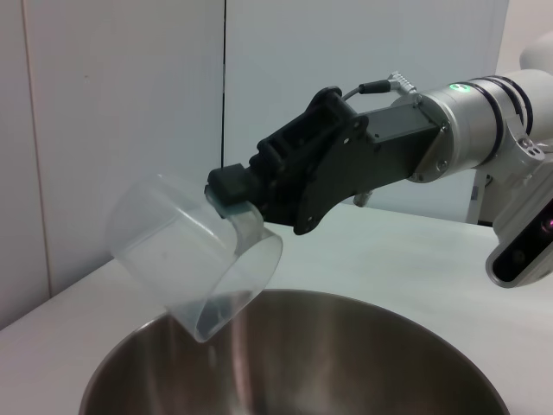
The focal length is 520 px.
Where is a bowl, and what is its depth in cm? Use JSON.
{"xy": [346, 345], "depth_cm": 37.4}
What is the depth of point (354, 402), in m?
0.366
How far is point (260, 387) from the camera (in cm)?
37.3
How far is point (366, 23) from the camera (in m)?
0.752
